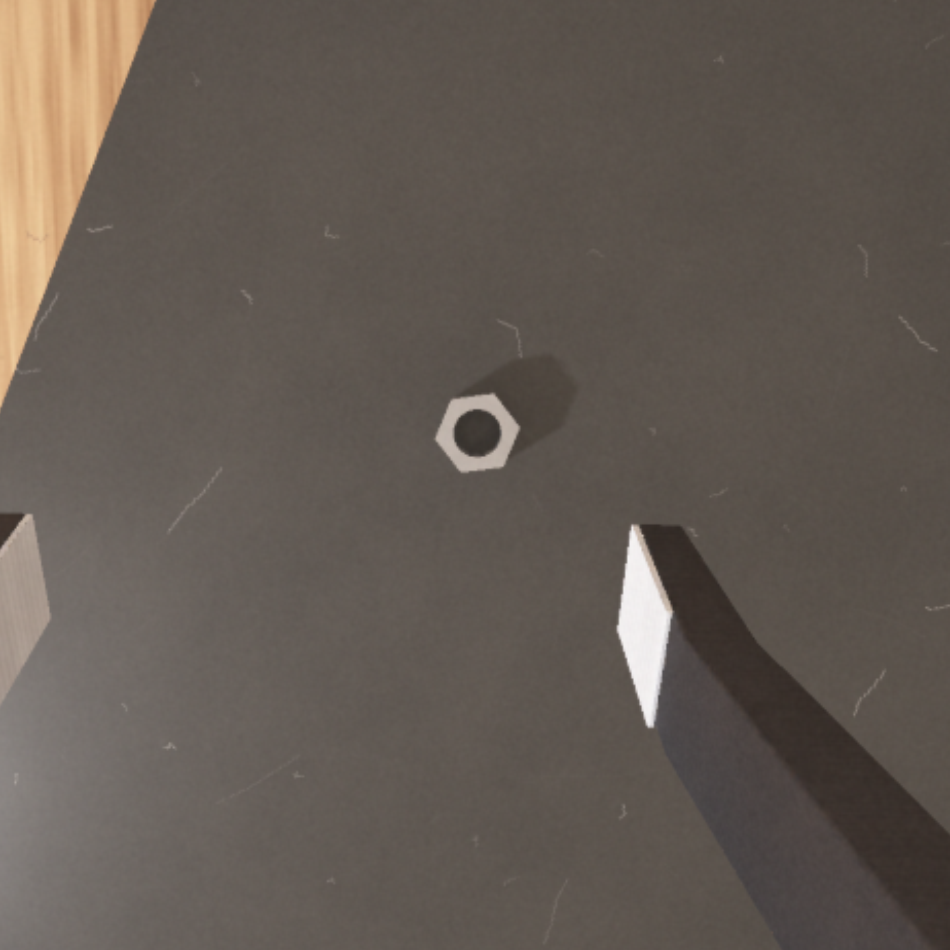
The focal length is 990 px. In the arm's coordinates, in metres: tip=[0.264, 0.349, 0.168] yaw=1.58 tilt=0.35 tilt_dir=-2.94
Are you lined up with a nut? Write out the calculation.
Nut: at (473, 459)
Going straight down, the gripper lands at: (398, 479)
Gap right in the image ≈ 0.018 m
Gap up in the image ≈ 0.006 m
Image right, in the arm's axes = (cos(yaw), sin(yaw)) = (cos(1.58), sin(1.58)) = (-0.009, 1.000)
Image up, in the arm's axes = (-sin(yaw), cos(yaw)) = (-1.000, -0.009)
Move = gap right × image right + gap up × image up = 0.018 × (-0.009, 1.000) + 0.006 × (-1.000, -0.009) = (-0.006, 0.018) m
Target = tip + move = (0.264, 0.349) + (-0.006, 0.018) = (0.258, 0.367) m
Distance to move = √((-0.006)² + 0.018²) = 0.019 m
Lined up (within 0.02 m)? 0.019 < 0.02, so yes
